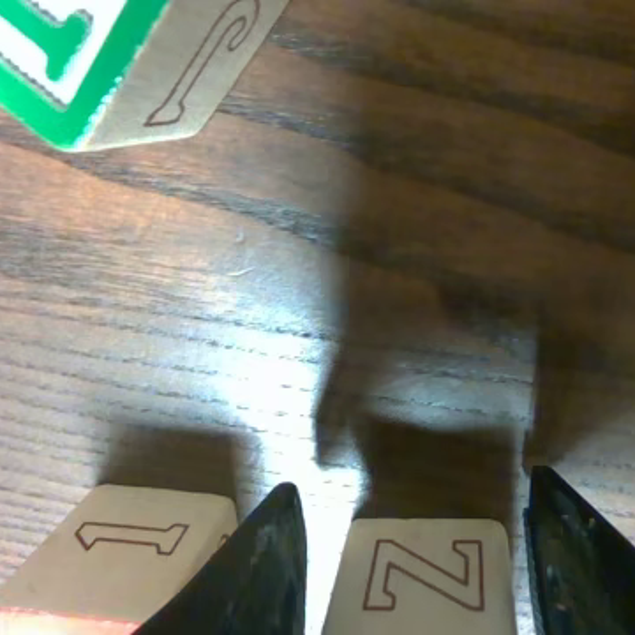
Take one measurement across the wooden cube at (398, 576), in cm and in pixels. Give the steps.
Actual span ≈ 2.8 cm
Opposite edges: (337, 576), (510, 576)
Apparent span = 510 − 337 = 173 px
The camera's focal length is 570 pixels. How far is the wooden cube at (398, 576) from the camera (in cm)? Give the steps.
Depth = focal length × actual span / apparent span = 570 × 2.8 / 173 = 9.2 cm
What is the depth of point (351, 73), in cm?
8.3
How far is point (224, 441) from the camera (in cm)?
10.7
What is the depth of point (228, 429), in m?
0.106
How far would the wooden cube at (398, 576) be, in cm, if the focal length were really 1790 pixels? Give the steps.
Depth = focal length × actual span / apparent span = 1790 × 2.8 / 173 = 29.0 cm
